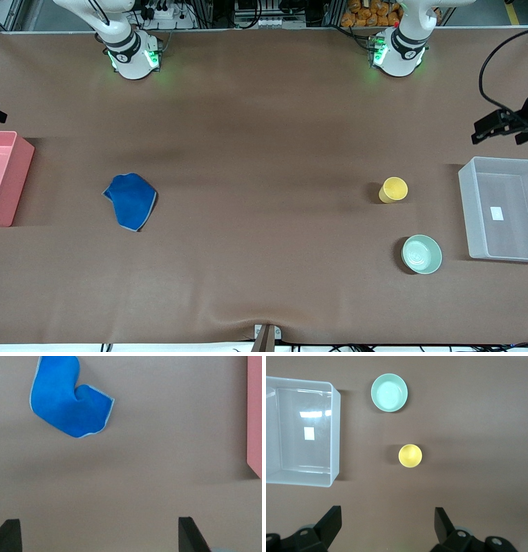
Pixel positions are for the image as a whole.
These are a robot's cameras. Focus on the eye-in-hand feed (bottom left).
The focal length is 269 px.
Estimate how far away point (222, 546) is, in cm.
66.5
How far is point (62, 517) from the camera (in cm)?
66.8
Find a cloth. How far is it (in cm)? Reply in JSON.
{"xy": [67, 402], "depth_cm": 53.6}
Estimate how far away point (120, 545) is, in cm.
67.8
